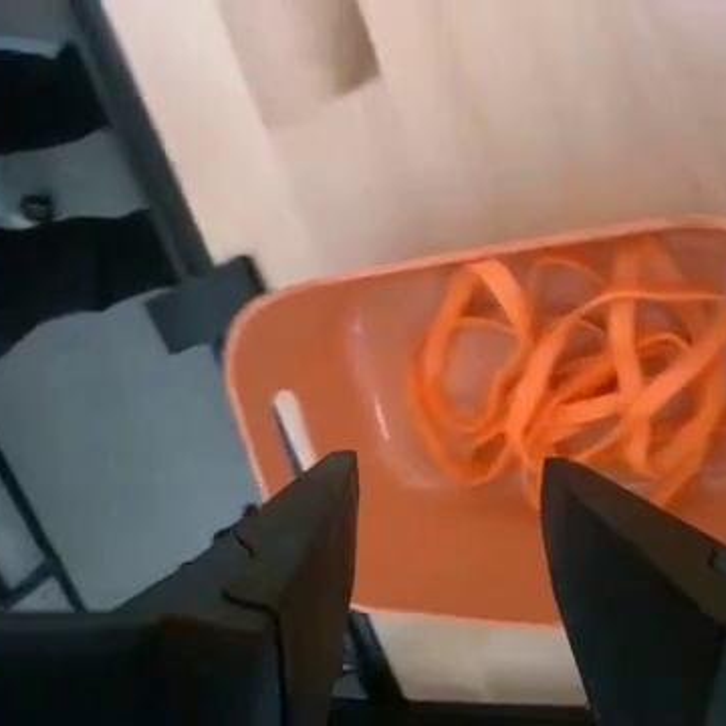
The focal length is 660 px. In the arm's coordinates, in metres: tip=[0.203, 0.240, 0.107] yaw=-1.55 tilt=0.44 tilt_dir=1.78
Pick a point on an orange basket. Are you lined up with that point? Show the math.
Orange basket: pixel (553, 384)
Going straight down, the gripper lands at: (568, 311)
Error right in the picture ≈ -0.003 m
Error up in the picture ≈ -0.026 m
Picture right, in the arm's axes = (cos(yaw), sin(yaw)) = (cos(-1.55), sin(-1.55)) = (0.021, -1.000)
Picture up, in the arm's axes = (-sin(yaw), cos(yaw)) = (1.000, 0.021)
Move = error right × picture right + error up × picture up = -0.003 × (0.021, -1.000) + (-0.026) × (1.000, 0.021) = (-0.026, 0.002) m
Goal = tip + move = (0.203, 0.240) + (-0.026, 0.002) = (0.177, 0.242) m
Distance to move = √((-0.026)² + 0.002²) = 0.026 m
Lined up (within 0.02 m)? 0.026 ≥ 0.02, so no
